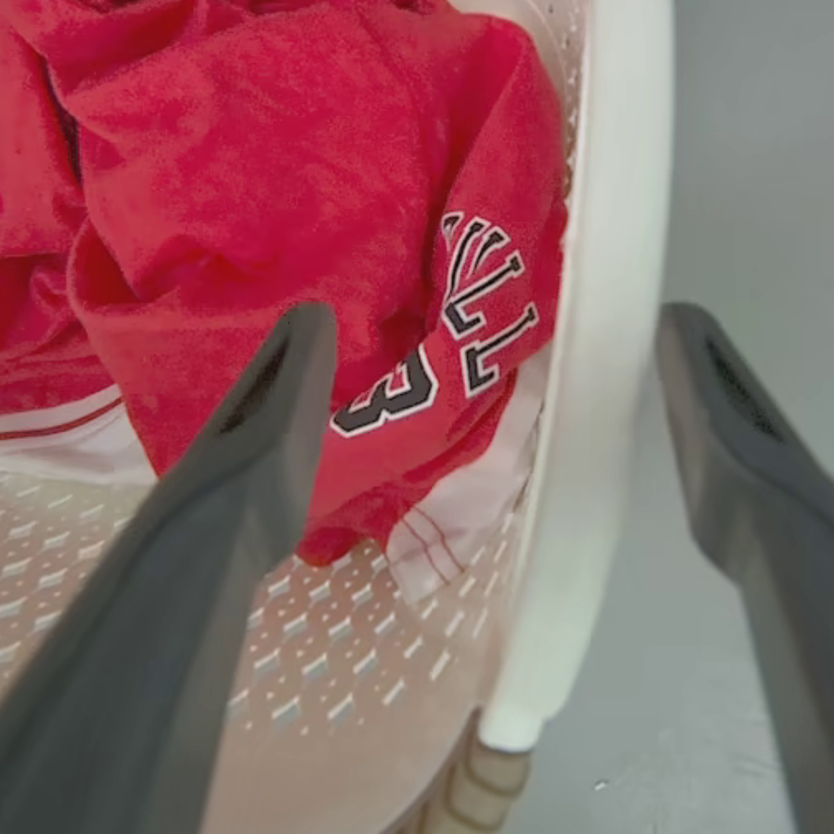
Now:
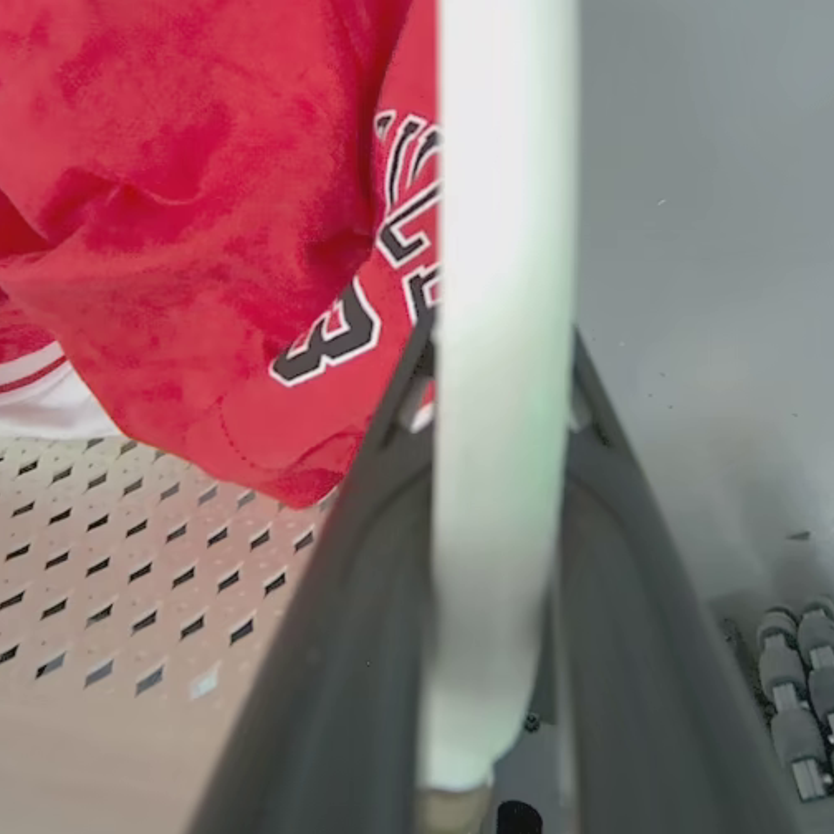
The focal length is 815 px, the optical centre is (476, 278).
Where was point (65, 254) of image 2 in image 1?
moved
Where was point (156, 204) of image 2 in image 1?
moved
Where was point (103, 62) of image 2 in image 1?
moved
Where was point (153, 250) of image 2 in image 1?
moved
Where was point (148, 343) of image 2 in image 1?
moved
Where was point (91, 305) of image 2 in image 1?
moved
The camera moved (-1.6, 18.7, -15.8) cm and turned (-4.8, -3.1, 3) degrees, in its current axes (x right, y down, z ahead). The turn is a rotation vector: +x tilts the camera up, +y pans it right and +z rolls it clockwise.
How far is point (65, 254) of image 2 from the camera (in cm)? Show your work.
Same point in image 1: it moved, so can't triangulate
Depth by eye ≈ 18.0 cm
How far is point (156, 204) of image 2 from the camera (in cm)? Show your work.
Same point in image 1: it moved, so can't triangulate
Depth by eye ≈ 18.3 cm
